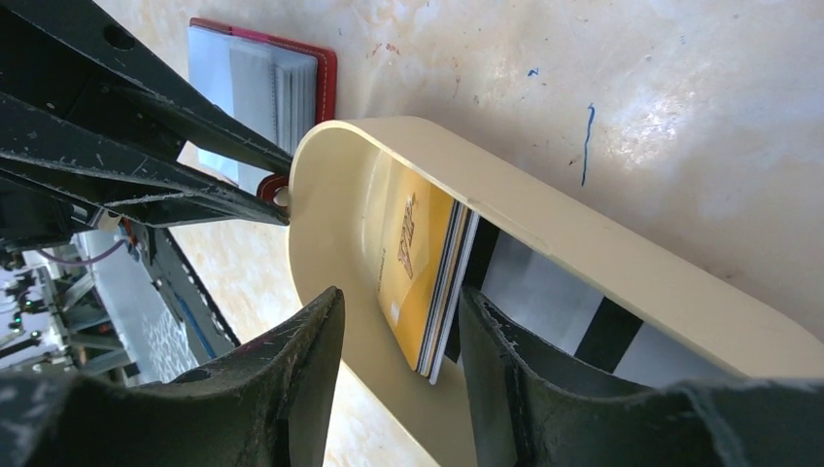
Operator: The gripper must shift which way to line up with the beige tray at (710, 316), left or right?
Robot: right
